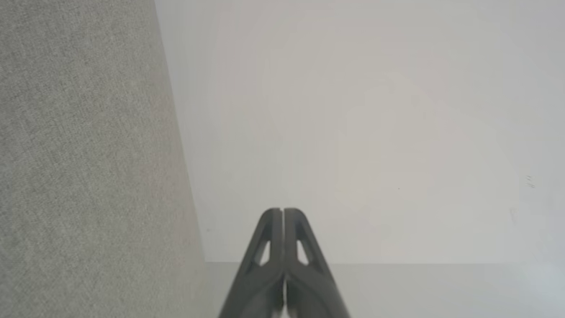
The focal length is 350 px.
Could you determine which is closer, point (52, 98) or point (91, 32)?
point (52, 98)

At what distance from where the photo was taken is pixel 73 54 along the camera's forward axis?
220 millimetres

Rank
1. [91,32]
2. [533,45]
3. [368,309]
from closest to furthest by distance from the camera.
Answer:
[91,32], [533,45], [368,309]

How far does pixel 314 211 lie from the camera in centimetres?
73.3

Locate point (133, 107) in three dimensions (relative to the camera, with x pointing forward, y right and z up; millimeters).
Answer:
(305, -128, 44)

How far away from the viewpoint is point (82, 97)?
8.95 inches

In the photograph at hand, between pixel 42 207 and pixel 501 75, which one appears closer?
pixel 42 207

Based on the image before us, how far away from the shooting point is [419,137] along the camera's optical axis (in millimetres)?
643

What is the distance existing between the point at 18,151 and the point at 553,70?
0.715 meters

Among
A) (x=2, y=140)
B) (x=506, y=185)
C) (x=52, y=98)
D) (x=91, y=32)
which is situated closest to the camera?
(x=2, y=140)

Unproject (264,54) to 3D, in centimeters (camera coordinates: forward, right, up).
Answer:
(58.9, -3.0, 17.4)

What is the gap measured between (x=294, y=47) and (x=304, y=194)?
0.292 metres

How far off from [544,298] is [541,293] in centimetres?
2.5

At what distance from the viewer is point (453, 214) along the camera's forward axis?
28.36 inches

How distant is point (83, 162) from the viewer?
226mm

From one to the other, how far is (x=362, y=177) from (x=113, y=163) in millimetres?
513

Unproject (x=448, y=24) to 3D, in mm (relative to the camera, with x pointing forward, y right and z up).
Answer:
(544, 259, 209)

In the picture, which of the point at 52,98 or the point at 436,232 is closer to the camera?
the point at 52,98

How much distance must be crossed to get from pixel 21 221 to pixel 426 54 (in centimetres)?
57.2

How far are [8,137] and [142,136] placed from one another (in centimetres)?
15.5

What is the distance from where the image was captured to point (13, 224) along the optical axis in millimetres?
171

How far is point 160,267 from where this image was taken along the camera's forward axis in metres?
0.358

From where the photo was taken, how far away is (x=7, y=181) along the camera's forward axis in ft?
0.550
